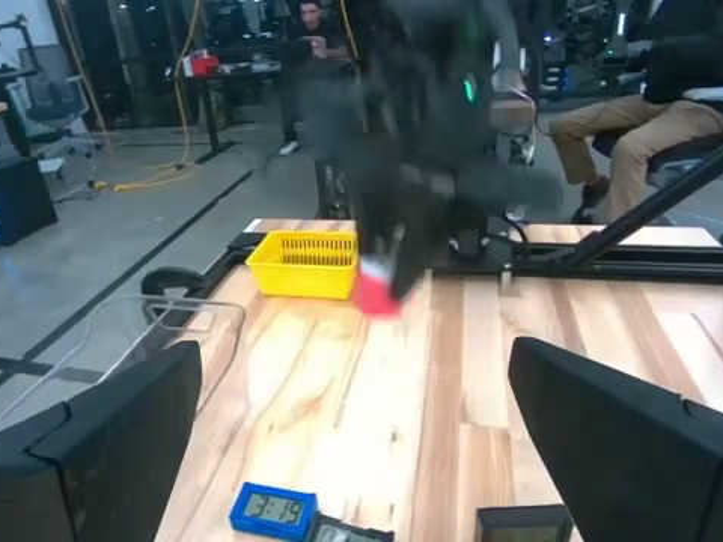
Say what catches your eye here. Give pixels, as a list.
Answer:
- seated person [648,104]

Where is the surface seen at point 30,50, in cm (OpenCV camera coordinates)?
(-307.1, -205.5, 425.0)

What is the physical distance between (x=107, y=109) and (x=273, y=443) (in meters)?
5.438

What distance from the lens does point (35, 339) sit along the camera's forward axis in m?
2.147

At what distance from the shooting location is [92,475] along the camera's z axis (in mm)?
61

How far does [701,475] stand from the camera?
0.065 metres

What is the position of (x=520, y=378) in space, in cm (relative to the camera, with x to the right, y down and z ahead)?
(3.3, 2.3, 10.6)

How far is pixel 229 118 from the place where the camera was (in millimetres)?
5220

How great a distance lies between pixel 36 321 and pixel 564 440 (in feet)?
9.041

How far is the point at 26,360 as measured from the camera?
200.3 centimetres

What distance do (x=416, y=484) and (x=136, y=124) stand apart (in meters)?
5.518

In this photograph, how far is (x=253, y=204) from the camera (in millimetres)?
3598

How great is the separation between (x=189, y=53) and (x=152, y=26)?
571 millimetres

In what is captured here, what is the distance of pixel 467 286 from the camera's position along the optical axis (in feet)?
2.270

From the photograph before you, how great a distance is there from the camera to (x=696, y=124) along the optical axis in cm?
194.6

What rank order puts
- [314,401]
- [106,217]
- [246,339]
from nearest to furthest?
[314,401] → [246,339] → [106,217]

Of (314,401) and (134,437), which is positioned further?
(314,401)

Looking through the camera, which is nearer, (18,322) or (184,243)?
(18,322)
